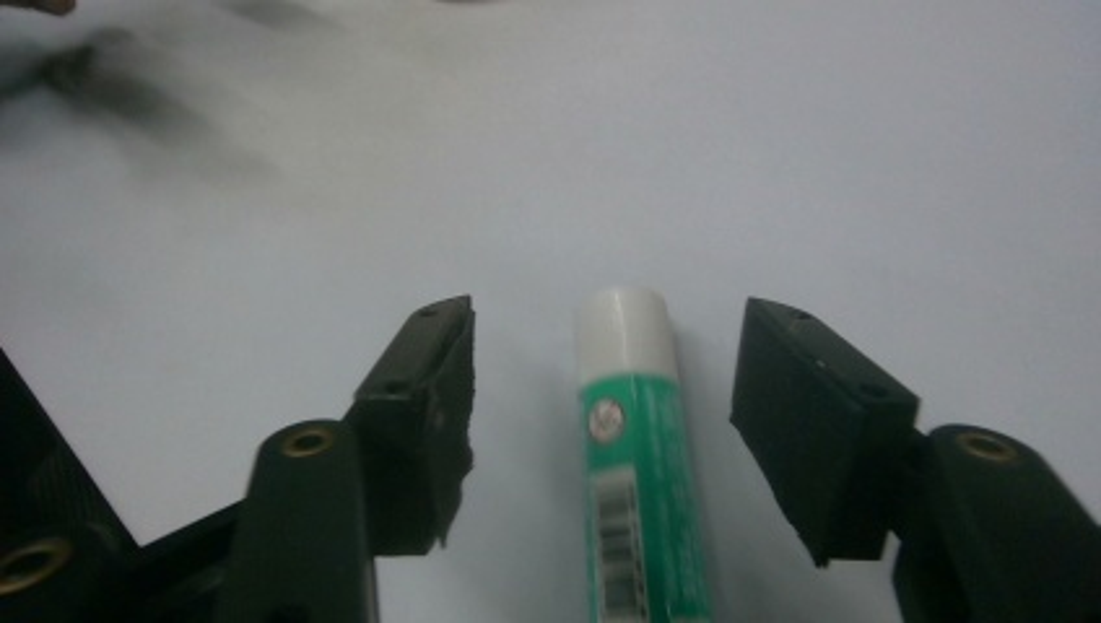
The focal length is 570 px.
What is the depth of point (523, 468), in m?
0.149
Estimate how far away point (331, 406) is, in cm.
16.7
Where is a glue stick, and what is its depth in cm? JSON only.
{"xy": [645, 468], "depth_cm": 12.0}
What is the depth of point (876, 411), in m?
0.067
